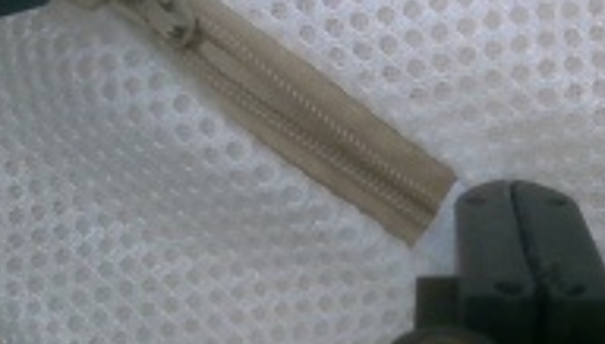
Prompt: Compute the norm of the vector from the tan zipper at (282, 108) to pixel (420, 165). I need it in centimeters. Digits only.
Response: 2.4

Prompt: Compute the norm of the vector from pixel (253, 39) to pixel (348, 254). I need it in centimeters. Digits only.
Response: 3.9

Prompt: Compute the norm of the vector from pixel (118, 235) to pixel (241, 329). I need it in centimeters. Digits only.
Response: 2.7

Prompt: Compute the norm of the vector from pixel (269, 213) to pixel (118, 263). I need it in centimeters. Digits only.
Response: 2.8

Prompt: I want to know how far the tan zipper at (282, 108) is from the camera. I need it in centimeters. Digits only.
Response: 11.4

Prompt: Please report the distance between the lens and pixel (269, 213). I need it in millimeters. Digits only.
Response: 114

